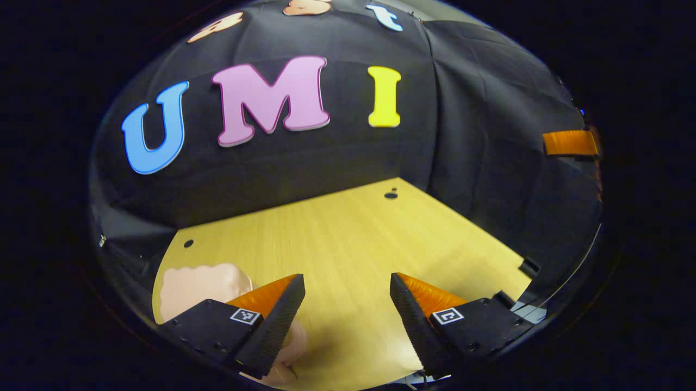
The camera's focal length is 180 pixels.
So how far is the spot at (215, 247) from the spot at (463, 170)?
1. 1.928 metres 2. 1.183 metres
2

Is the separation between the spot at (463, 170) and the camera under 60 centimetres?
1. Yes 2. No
2

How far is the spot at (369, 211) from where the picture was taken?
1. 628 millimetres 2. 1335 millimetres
1

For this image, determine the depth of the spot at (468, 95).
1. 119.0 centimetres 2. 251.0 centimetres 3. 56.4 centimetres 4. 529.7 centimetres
3

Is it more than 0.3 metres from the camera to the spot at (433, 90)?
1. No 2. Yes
2

